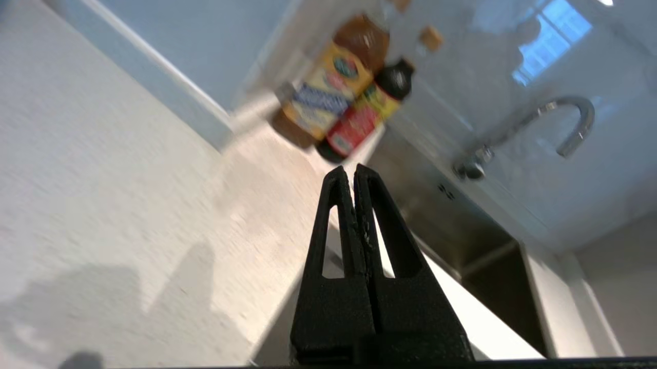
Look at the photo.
Q1. Camera distance of the faucet located at (586, 121)?
Options: 81.3 centimeters | 125.7 centimeters | 52.6 centimeters | 194.4 centimeters
A1. 81.3 centimeters

Q2. How far is the faucet located at (586, 121) to the countertop located at (102, 195)?
Options: 63.8 centimeters | 99.9 centimeters
A2. 99.9 centimeters

Q3. I want to know how far the countertop located at (102, 195) is from the camera.
Options: 28.9 centimeters | 43.9 centimeters | 19.0 centimeters | 66.7 centimeters
A3. 28.9 centimeters

